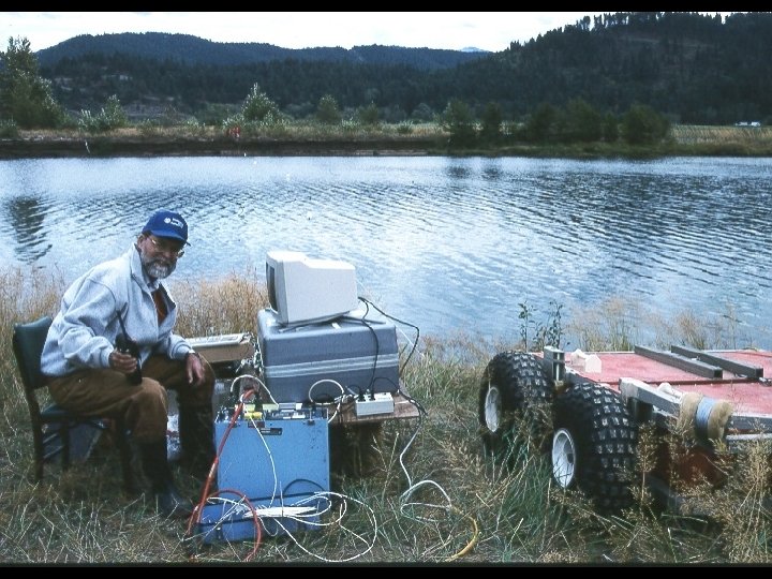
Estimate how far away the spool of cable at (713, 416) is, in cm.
327.7
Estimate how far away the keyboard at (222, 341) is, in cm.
487.5
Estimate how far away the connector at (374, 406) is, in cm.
400.8
